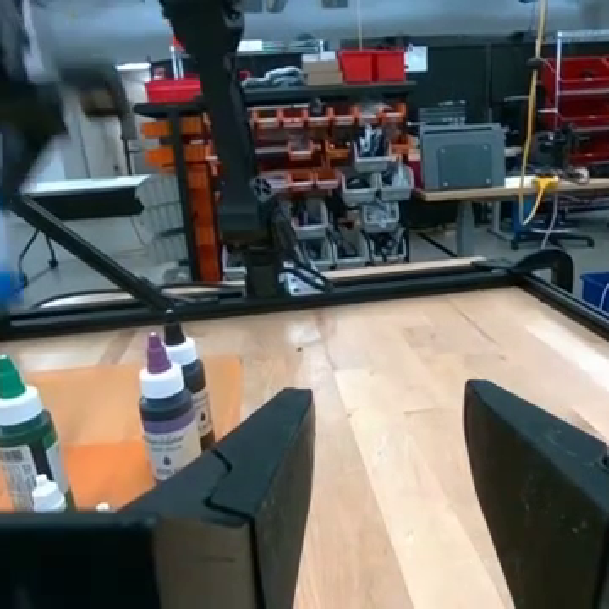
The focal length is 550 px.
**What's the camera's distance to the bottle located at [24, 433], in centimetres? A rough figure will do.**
The bottle located at [24, 433] lies at roughly 30 cm from the camera.

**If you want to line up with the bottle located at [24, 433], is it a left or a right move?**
Relative to the end effector, the bottle located at [24, 433] falls on the left.

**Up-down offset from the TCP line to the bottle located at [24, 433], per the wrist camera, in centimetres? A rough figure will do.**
Measured in the wrist cam image, the bottle located at [24, 433]'s vertical distance from the end effector's aim line is 11 cm down.

